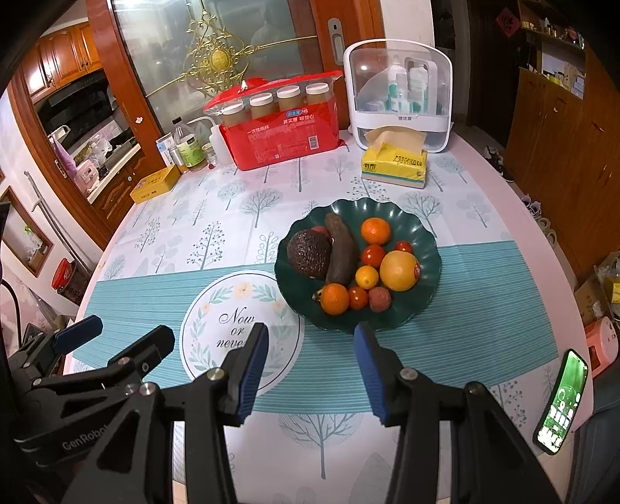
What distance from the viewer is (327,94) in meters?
0.445

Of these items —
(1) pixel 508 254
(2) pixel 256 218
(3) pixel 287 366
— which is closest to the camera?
(3) pixel 287 366

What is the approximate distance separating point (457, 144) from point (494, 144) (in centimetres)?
237.6

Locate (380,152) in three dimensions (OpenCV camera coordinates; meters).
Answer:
(0.139, -0.229, 0.423)

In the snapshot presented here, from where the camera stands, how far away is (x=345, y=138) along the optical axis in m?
0.610

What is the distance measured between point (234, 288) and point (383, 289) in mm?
227

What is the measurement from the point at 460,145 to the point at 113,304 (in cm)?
100.2

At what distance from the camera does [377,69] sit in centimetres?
39.0

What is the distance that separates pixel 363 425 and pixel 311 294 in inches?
7.31

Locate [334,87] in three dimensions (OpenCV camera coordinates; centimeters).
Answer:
(6.4, -49.5, 51.4)

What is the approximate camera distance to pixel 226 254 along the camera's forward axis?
0.413 meters

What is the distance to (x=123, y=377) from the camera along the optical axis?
0.250ft

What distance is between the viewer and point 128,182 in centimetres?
127.4

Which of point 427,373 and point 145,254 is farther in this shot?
point 145,254

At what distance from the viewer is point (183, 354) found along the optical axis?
1.013ft

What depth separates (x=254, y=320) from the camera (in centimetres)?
32.6

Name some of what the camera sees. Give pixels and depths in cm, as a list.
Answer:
- dark avocado (309,254): 31.3 cm
- dark green scalloped plate (422,237): 33.2 cm
- blackened banana (341,250): 32.3 cm
- yellow tissue pack (394,165): 41.6 cm
- big yellow grapefruit (399,271): 27.9 cm

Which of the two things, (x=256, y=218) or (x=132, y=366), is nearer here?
(x=132, y=366)
